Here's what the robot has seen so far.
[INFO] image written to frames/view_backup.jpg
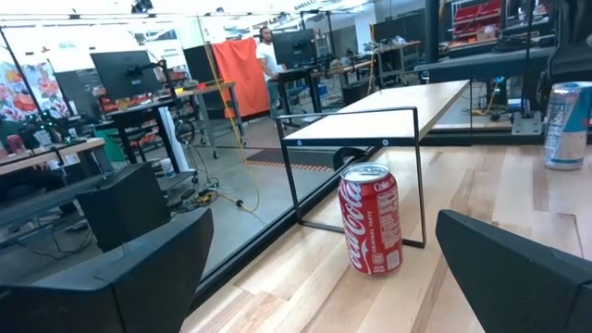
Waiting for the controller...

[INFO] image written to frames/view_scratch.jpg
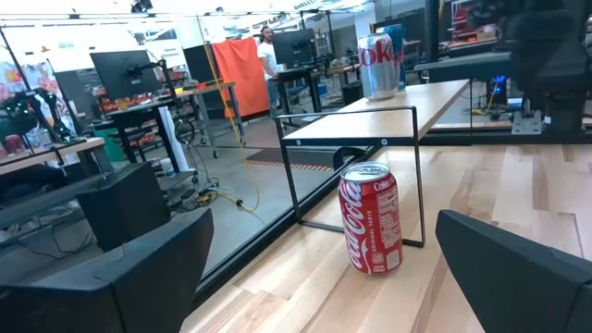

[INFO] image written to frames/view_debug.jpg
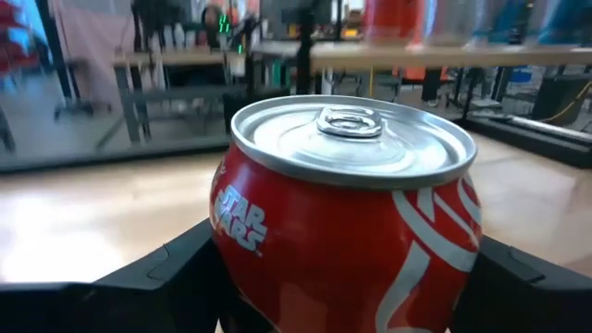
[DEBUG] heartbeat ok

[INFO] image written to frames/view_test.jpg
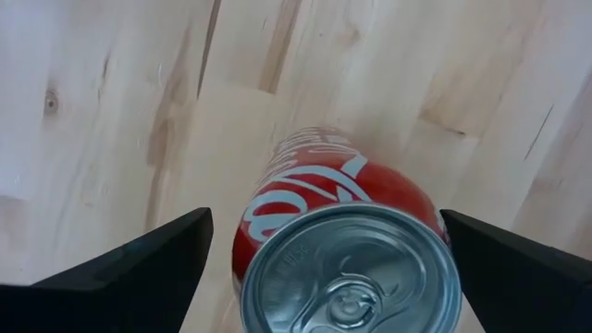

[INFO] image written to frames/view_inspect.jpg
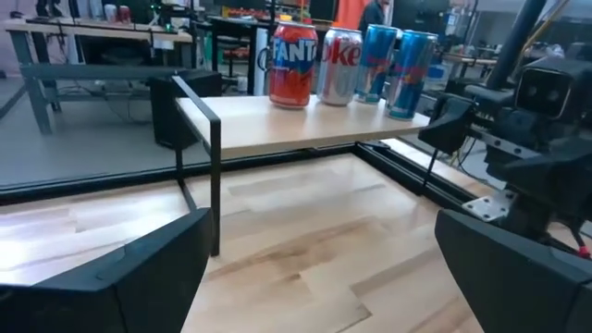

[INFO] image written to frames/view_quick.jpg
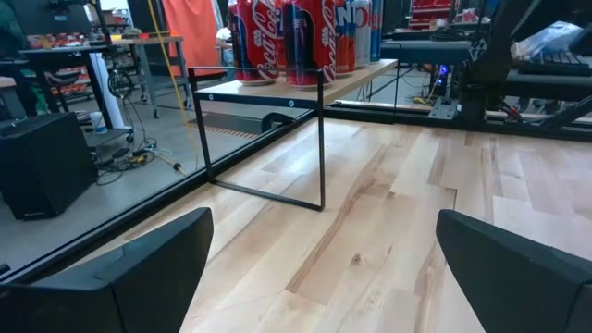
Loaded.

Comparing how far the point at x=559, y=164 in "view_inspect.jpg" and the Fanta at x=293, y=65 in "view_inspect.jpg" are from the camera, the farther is the Fanta at x=293, y=65 in "view_inspect.jpg".
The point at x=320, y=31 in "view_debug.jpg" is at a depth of 11 ft.
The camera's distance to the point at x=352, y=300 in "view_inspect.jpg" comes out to 1 ft.
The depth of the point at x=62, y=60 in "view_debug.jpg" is 13 ft.
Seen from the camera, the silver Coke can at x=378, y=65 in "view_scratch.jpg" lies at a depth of 2 ft.
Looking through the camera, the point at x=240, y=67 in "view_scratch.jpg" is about 16 ft away.
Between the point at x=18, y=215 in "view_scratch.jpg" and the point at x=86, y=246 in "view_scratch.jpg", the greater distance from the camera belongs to the point at x=86, y=246 in "view_scratch.jpg".
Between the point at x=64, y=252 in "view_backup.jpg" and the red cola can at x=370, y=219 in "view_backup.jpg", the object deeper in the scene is the point at x=64, y=252 in "view_backup.jpg".
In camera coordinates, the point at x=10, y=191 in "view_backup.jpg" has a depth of 8 ft.
